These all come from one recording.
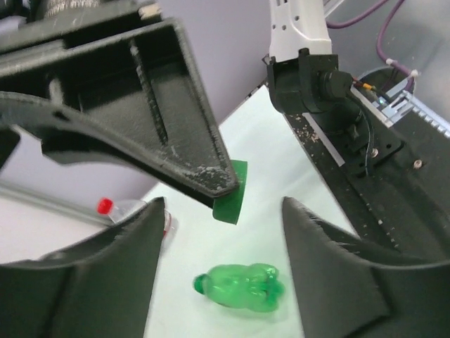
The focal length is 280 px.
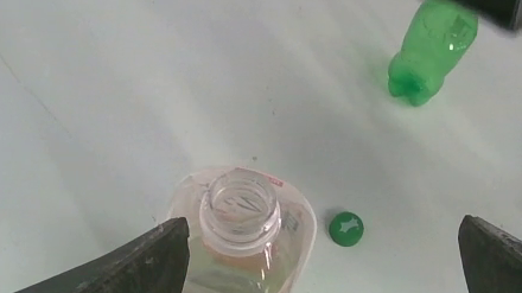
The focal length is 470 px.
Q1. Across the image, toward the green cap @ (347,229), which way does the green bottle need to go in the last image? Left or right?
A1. left

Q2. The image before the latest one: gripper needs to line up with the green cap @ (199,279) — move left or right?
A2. left

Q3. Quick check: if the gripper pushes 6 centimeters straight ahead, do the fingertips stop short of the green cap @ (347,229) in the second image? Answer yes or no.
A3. yes

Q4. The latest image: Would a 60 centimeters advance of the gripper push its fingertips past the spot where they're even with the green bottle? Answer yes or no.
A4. yes

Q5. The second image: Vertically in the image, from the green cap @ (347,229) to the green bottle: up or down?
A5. up

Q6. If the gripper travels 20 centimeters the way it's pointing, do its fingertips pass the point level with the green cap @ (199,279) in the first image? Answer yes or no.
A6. yes

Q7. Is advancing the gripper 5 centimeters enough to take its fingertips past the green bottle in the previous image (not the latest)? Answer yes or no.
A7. yes

